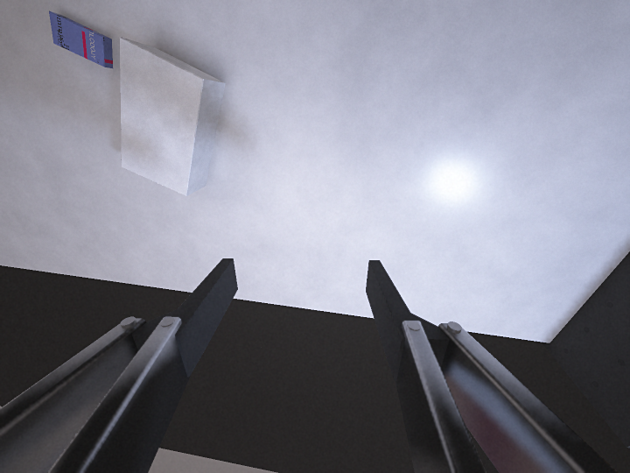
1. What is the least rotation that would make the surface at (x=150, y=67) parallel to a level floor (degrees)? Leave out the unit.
0
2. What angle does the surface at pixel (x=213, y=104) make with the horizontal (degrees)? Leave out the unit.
90
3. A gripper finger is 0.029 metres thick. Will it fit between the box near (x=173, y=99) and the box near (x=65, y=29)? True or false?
True
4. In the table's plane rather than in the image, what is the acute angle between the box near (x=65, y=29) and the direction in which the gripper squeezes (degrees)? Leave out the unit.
23
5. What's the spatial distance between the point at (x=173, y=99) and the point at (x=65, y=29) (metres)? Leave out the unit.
0.145
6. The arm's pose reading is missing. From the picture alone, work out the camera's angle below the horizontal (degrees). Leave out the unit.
60
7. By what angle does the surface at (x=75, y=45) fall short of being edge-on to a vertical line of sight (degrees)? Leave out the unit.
90
